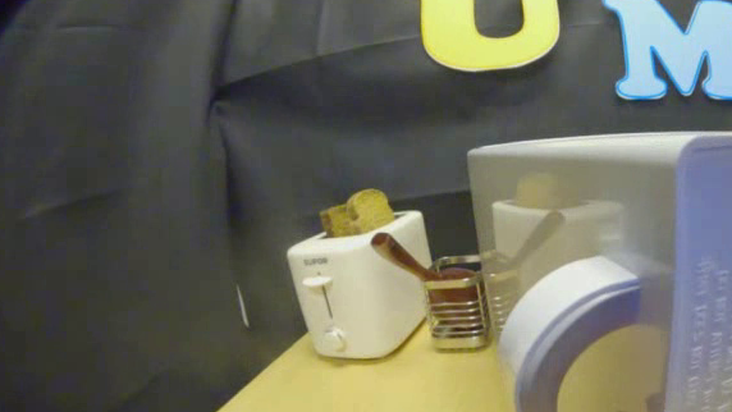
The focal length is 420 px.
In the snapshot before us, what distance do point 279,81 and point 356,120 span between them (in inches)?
9.58

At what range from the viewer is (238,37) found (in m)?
1.01

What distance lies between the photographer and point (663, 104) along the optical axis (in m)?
0.71

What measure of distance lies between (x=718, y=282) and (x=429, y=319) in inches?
18.33

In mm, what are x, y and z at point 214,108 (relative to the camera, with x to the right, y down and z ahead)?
(-411, -285, 981)

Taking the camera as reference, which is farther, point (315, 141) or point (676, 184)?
point (315, 141)

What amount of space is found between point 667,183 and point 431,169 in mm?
809

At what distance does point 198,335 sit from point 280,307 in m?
0.24

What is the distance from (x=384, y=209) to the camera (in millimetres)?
640

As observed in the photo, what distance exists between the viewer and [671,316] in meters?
0.07

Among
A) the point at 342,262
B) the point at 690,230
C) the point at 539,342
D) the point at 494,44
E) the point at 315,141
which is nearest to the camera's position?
the point at 690,230

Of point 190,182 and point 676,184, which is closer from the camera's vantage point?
point 676,184

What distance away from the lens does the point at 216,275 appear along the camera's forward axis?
905mm

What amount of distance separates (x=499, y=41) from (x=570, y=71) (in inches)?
6.86

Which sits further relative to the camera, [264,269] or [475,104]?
[264,269]

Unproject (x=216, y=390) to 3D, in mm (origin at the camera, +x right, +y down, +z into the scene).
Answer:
(-377, 424, 800)

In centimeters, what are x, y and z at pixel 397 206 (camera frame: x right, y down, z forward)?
(6.8, 0.2, 89.5)

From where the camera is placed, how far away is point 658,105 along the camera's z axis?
71.8 centimetres

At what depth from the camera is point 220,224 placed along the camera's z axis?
0.95m

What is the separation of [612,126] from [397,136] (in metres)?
0.47

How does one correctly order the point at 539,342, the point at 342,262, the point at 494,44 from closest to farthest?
1. the point at 539,342
2. the point at 342,262
3. the point at 494,44

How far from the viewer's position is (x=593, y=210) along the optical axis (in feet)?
0.35

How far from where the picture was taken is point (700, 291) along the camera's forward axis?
6.7cm
